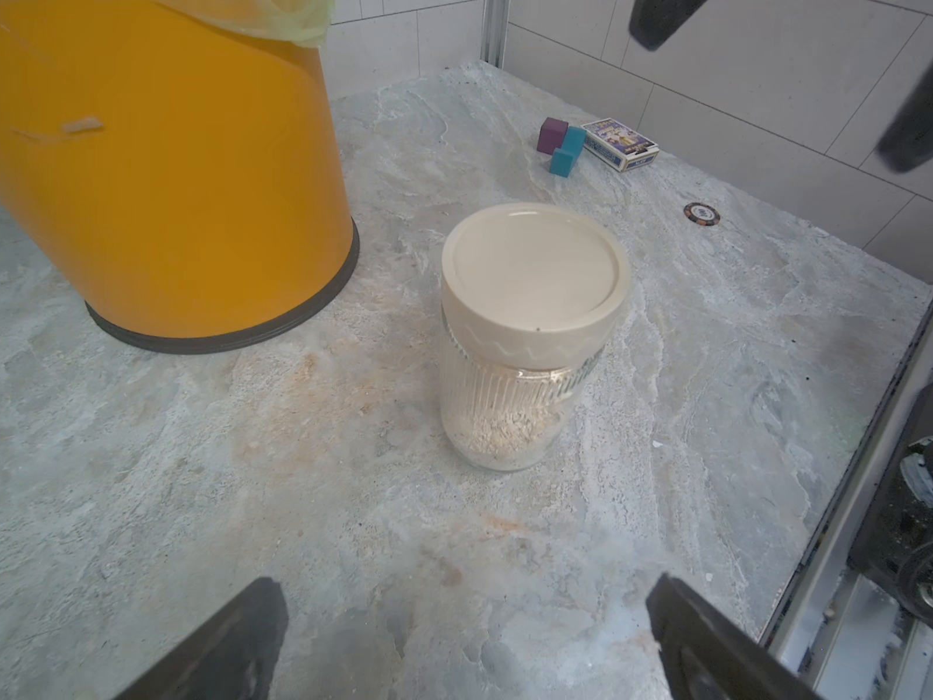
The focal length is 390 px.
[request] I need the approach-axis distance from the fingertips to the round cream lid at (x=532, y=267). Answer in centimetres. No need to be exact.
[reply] 10cm in the pointing direction.
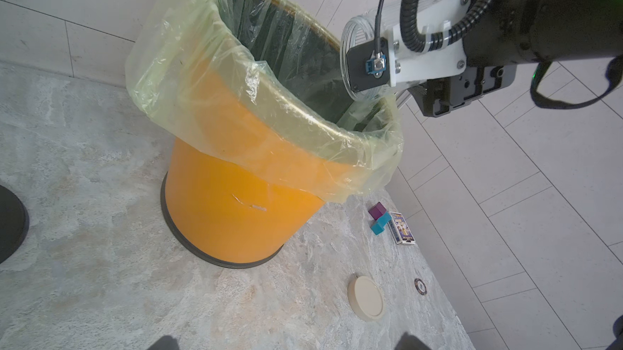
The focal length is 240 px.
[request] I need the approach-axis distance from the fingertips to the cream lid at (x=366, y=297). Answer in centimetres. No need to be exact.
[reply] 27cm in the pointing direction.
